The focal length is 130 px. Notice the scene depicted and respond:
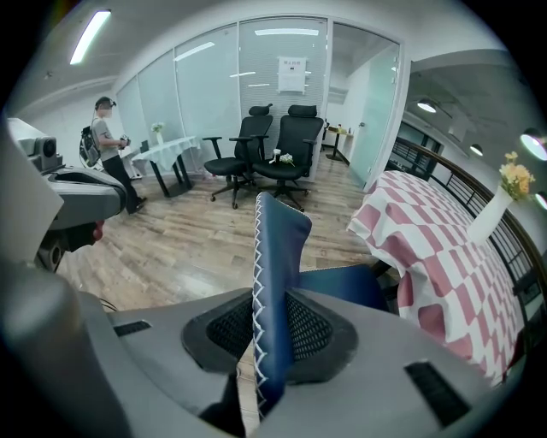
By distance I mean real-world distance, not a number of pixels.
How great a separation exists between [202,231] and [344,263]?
1343 millimetres

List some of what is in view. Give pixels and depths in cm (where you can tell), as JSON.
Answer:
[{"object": "white table", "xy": [167, 155], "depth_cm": 115.8}, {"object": "person", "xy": [107, 146]}]

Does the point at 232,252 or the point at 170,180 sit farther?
the point at 170,180

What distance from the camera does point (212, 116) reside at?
145.8cm

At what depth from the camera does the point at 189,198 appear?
64.53 inches

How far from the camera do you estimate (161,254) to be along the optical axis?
3.187 ft

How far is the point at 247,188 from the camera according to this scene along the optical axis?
5.404 feet

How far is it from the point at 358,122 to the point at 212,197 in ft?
10.313

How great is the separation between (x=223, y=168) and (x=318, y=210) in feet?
3.763

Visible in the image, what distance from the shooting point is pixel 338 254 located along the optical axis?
1.035m

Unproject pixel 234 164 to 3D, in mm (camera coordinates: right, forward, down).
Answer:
(-417, 1255, -616)

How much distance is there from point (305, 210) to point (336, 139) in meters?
2.802

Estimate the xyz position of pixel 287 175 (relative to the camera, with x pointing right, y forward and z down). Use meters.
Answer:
(0.124, 1.139, -0.436)

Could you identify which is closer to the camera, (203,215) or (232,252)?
(232,252)

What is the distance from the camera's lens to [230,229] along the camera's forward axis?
122.7 centimetres

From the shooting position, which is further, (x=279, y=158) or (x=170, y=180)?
(x=170, y=180)

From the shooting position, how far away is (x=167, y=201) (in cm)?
158.6

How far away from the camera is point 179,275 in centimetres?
85.9
